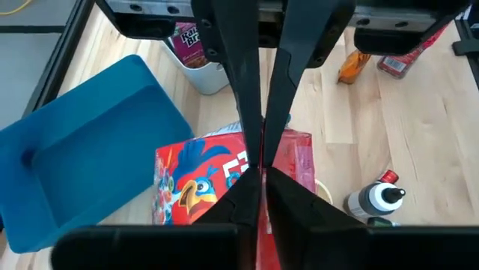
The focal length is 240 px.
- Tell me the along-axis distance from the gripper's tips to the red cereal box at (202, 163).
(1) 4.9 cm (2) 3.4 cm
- (2)
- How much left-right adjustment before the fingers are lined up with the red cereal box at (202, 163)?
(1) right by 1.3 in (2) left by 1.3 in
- (2)
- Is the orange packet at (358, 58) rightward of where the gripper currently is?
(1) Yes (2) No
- (1)
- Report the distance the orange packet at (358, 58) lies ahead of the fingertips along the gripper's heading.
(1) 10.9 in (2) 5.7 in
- (1)
